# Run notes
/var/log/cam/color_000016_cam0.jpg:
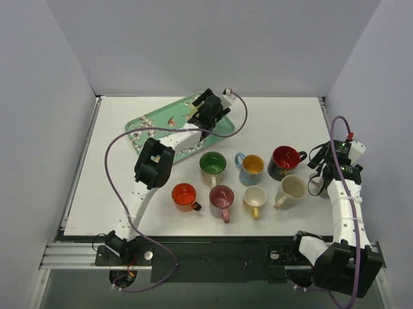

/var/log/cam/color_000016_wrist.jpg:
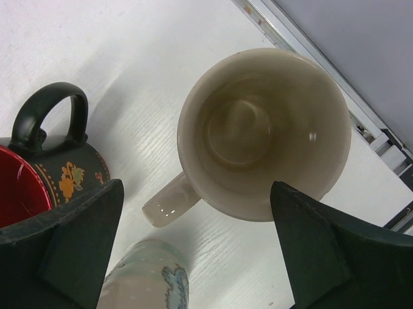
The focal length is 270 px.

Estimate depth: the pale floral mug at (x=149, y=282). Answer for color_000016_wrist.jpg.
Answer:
Approximately 20.4 centimetres.
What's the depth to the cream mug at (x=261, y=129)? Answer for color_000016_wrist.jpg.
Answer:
About 27.2 centimetres from the camera.
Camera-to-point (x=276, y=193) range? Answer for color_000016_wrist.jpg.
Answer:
Depth: 14.0 centimetres.
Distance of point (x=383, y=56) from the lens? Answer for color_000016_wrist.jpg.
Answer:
Point (x=383, y=56) sits about 24.2 centimetres away.
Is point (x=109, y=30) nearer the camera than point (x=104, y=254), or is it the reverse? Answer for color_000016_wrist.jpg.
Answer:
Point (x=104, y=254) sits closer.
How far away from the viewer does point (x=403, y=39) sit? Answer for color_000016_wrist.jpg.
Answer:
Close to 21.3 centimetres.
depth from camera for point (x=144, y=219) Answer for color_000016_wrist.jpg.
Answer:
Depth: 28.9 centimetres.
